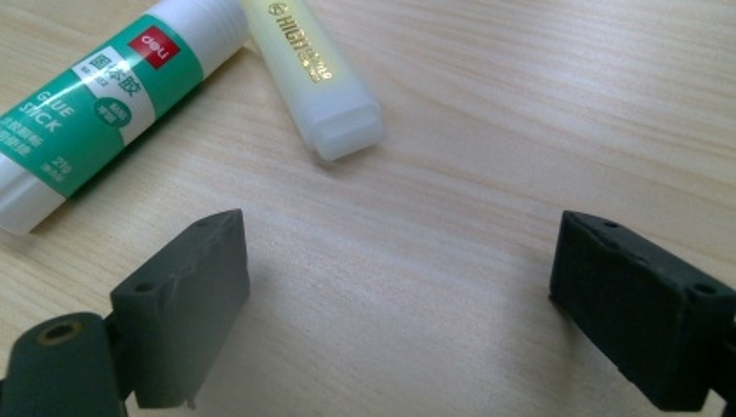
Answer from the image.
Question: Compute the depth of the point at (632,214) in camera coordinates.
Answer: 11.2 cm.

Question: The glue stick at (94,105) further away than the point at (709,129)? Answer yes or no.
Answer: No.

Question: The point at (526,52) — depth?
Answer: 14.6 cm.

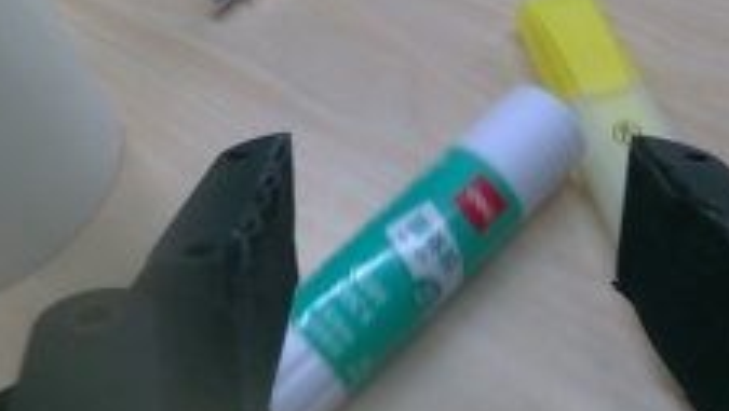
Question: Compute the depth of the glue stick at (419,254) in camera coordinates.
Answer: 15.4 cm.

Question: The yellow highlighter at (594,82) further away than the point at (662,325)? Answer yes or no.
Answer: Yes.

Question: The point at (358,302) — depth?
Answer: 15.0 cm.

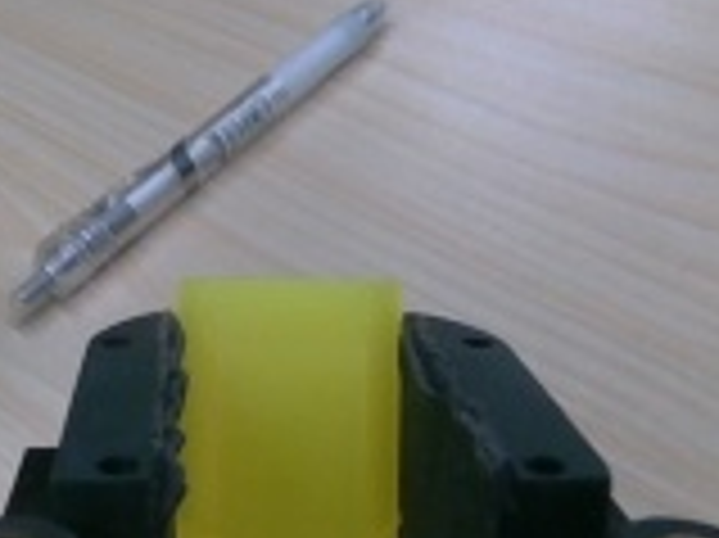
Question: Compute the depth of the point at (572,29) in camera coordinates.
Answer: 30.0 cm.

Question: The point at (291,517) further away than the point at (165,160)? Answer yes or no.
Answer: No.

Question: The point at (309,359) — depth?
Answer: 9.5 cm.

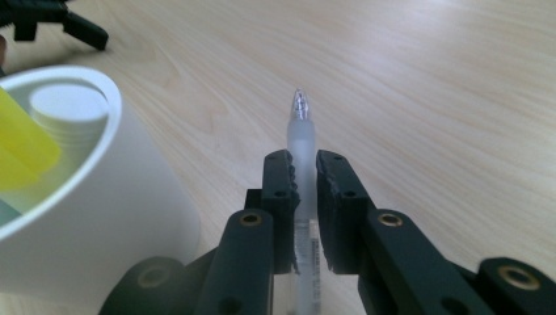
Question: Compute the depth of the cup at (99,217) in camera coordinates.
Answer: 9.5 cm.

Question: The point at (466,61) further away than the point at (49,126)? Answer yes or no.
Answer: Yes.

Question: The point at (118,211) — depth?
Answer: 10.2 cm.

